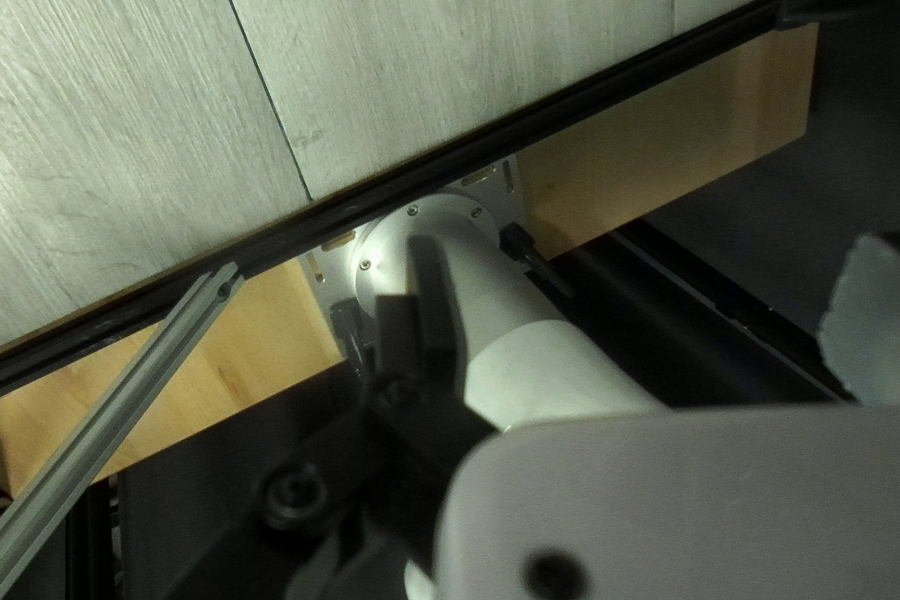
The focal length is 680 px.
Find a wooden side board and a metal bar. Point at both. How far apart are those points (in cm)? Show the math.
Wooden side board: pixel (671, 152), depth ≈ 58.7 cm
Metal bar: pixel (103, 423), depth ≈ 39.2 cm
Offset in the image plane ≈ 45.4 cm
Depth offset = 58.7 − 39.2 = 19.5 cm
Total distance = √(offset in the image plane² + depth offset²) = √(45.4² + 19.5²) = 49.4 cm
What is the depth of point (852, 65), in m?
0.579
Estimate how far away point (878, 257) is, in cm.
13.8
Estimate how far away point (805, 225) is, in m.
0.699
